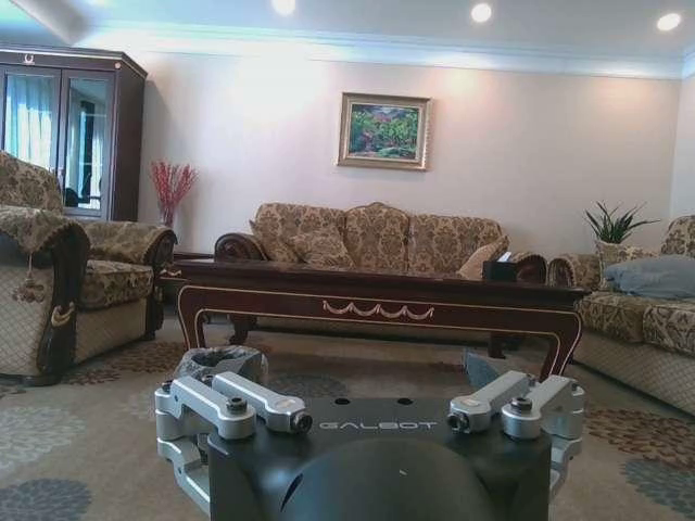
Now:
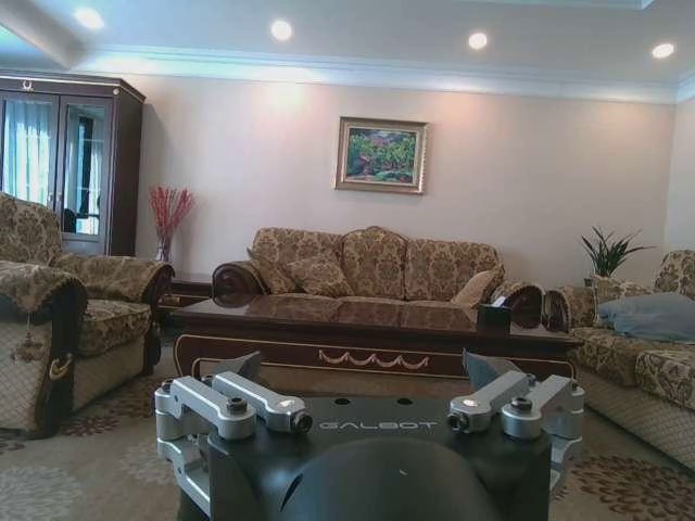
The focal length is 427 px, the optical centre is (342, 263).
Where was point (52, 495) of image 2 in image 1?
[55, 429]
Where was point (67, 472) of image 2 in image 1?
[70, 412]
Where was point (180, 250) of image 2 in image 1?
[183, 227]
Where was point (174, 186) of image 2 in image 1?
[176, 161]
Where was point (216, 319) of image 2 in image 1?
[219, 272]
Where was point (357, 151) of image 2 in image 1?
[360, 127]
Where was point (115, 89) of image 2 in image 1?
[117, 63]
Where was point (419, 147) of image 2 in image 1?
[422, 123]
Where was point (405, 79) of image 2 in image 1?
[408, 55]
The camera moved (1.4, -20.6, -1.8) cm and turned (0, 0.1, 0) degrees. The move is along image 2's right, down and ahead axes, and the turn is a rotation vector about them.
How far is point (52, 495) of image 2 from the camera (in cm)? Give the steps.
In image 1: (55, 429)
Lens distortion: small
With the camera's turn undone = (55, 429) rotated by (0, -0.1, 0) degrees = (54, 429)
Shift in y = 429 - 495 = -66 px
Pixels from centre = 429 - 263 = 166 px
Depth = (focal length * move down - pixels from centre * move ahead) / shift = (427 * (-20.6) - 166 * (-1.8)) / (-66) = (-8796.2 - (-298.8)) / (-66) = -8497.4 / (-66) = 128.7 cm
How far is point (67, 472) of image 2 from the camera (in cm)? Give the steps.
In image 1: (70, 412)
Lens distortion: small
With the camera's turn undone = (70, 412) rotated by (0, -0.1, 0) degrees = (69, 412)
Shift in y = 412 - 472 = -60 px
Pixels from centre = 412 - 263 = 149 px
Depth = (focal length * move down - pixels from centre * move ahead) / shift = (427 * (-20.6) - 149 * (-1.8)) / (-60) = (-8796.2 - (-268.2)) / (-60) = -8528 / (-60) = 142.1 cm
